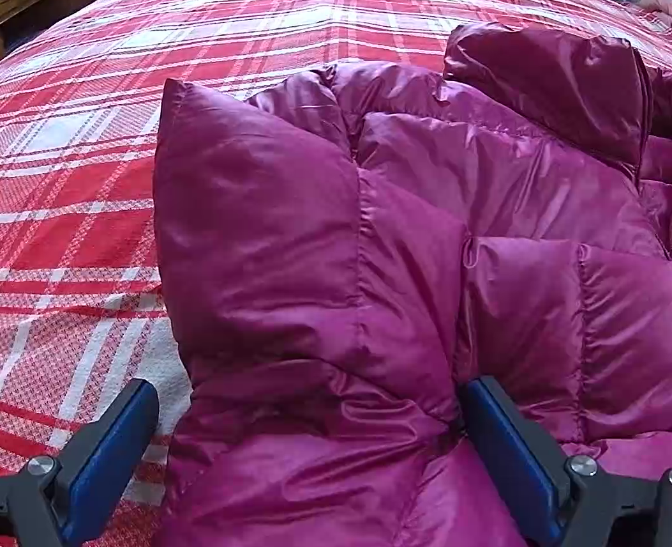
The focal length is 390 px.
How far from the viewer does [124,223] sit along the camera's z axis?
0.160 metres

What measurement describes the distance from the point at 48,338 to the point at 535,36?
26.5cm

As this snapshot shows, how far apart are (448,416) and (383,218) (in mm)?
53

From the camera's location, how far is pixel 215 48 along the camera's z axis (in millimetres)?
278

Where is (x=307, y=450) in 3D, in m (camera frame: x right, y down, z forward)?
(-0.005, 0.036, 0.075)

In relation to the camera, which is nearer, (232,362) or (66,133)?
(232,362)

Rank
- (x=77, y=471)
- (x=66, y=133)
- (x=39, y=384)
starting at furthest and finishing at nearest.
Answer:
(x=66, y=133) > (x=39, y=384) > (x=77, y=471)

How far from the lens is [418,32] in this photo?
292mm

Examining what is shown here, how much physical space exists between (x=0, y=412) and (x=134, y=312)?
0.230 ft

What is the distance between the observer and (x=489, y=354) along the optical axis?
102 millimetres

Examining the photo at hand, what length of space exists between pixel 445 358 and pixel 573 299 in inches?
1.78

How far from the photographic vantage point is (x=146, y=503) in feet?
0.295

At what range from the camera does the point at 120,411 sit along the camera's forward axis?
8.7 cm

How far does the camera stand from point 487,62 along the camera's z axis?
7.04 inches

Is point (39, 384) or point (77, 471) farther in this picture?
point (39, 384)

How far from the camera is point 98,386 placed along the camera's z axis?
11.3 cm

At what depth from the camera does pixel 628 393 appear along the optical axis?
3.50 inches

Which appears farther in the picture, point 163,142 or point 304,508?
point 163,142

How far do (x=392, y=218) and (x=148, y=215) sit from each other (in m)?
0.119

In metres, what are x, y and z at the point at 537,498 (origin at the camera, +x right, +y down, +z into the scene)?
(0.042, 0.046, 0.064)

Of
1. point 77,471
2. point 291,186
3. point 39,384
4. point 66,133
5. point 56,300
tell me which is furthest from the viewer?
point 66,133

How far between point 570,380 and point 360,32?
11.90 inches

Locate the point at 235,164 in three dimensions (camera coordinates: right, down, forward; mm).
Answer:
(-23, -26, 89)
